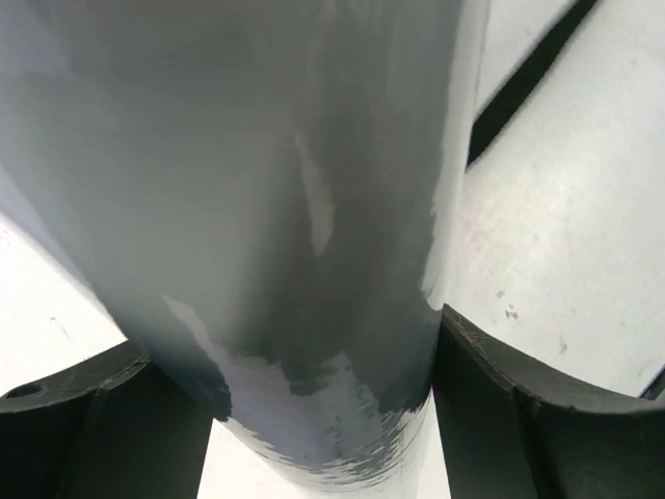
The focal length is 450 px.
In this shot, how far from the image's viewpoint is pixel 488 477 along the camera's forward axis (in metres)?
0.08

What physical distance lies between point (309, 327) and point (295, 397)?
0.02 m

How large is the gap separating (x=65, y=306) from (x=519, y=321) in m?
0.33

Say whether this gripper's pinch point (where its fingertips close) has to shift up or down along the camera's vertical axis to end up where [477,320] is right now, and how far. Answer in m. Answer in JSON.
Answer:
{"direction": "down", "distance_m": 0.030}

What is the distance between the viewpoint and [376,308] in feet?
0.29

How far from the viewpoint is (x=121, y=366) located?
89 millimetres

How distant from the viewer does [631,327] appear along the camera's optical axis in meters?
0.30

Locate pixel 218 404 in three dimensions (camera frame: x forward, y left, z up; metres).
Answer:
(0.109, 0.028, -0.038)

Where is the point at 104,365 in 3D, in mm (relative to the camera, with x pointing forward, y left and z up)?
(89, 45, -23)

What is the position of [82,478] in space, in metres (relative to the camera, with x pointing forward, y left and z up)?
(0.066, 0.037, -0.034)

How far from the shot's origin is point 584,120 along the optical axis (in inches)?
10.50

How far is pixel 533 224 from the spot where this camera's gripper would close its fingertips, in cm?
19.2

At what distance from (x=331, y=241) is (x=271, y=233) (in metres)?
0.01

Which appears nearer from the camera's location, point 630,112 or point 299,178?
point 299,178

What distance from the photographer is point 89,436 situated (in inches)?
2.68

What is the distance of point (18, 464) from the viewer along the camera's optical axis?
5.5cm

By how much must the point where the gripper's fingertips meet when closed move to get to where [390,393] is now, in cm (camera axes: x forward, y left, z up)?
(-4.1, -1.6, -1.6)

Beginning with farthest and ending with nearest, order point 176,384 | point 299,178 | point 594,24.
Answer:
1. point 594,24
2. point 176,384
3. point 299,178

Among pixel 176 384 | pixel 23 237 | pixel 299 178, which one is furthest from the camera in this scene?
pixel 23 237

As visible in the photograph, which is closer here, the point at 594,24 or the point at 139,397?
the point at 139,397

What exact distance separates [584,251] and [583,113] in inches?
3.38

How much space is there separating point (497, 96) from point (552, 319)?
15.2 centimetres

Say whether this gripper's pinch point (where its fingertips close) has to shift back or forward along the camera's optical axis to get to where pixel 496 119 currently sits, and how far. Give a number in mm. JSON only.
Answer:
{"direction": "forward", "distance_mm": 121}

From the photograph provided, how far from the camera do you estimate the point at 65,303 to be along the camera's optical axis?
0.33 m

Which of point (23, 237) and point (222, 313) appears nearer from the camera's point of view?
point (222, 313)

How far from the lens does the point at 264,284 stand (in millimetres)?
79

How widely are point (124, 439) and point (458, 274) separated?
0.25 metres
